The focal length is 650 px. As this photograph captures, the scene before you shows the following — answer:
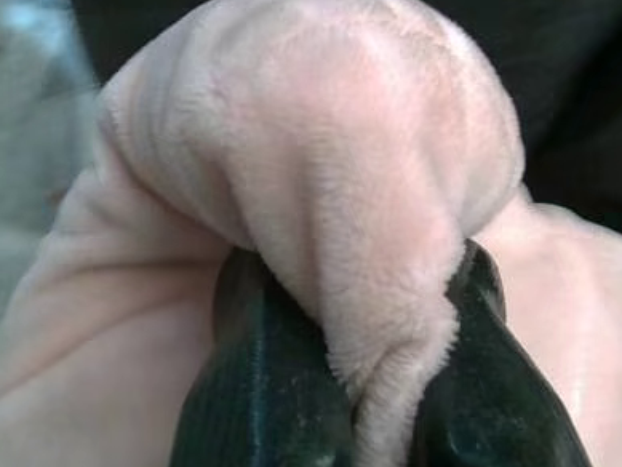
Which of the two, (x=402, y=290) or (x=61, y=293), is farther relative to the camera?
(x=61, y=293)

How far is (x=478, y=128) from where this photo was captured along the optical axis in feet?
0.235

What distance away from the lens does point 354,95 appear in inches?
2.49

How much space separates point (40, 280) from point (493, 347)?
8.8 centimetres

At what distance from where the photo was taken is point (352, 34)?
6.6 centimetres

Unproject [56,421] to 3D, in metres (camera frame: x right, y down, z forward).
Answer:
(-0.043, 0.032, 0.109)

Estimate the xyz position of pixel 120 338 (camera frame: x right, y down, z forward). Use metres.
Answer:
(-0.034, 0.018, 0.114)

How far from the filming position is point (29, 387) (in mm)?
112

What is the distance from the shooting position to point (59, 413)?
110 millimetres

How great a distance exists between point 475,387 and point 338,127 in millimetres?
28

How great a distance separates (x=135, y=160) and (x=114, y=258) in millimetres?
22

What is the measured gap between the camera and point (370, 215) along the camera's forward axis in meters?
0.062

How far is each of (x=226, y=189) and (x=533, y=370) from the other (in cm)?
3.7

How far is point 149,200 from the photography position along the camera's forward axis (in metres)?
0.109

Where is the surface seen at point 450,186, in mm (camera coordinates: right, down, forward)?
(14, -5, 68)

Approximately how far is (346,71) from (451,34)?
0.018 metres

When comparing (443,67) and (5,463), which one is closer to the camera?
(443,67)

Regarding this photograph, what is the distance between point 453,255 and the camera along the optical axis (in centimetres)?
6.5

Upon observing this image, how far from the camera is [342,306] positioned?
6.2 centimetres

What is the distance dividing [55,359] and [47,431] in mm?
13
